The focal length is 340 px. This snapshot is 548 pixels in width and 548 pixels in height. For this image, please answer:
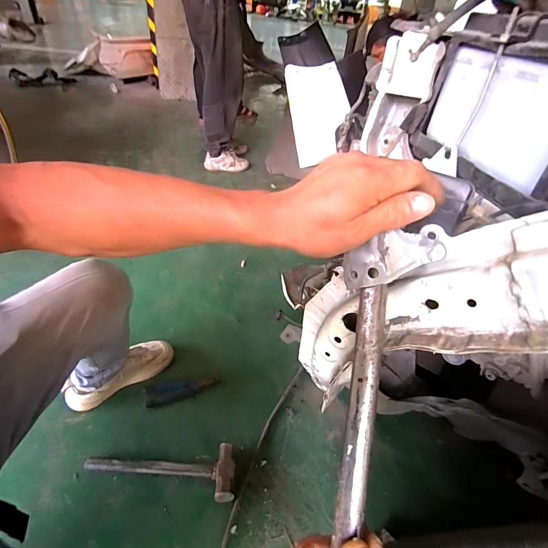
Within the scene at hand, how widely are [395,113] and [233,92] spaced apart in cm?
144.9

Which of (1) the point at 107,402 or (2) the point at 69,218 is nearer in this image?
(2) the point at 69,218

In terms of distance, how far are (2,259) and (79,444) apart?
0.754 m

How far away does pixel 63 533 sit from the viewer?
0.646 m

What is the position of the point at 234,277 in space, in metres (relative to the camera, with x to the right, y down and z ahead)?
(-0.150, 0.012, 1.297)

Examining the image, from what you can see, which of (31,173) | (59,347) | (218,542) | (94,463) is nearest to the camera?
(31,173)

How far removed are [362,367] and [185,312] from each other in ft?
3.050

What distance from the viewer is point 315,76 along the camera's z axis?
1789 mm

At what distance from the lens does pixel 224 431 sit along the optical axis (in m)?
0.836

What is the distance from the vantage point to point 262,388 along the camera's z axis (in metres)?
0.932

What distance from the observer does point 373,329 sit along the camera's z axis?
0.272 meters

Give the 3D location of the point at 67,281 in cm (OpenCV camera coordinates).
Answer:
(-30.1, 1.1, 49.7)

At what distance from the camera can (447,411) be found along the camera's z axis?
60.4 cm

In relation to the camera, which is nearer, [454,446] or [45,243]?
[45,243]

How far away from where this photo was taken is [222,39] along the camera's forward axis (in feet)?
5.233

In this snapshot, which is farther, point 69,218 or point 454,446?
point 454,446

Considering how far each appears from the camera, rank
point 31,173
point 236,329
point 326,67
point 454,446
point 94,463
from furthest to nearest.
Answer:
point 326,67 → point 236,329 → point 454,446 → point 94,463 → point 31,173

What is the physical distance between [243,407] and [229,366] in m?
0.131

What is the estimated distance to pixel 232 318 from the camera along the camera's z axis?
44.59 inches

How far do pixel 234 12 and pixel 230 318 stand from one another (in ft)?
4.512

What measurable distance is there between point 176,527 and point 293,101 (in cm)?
193.1

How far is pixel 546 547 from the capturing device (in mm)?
247

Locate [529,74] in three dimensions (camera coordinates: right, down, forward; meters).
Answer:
(0.289, -0.226, 0.385)
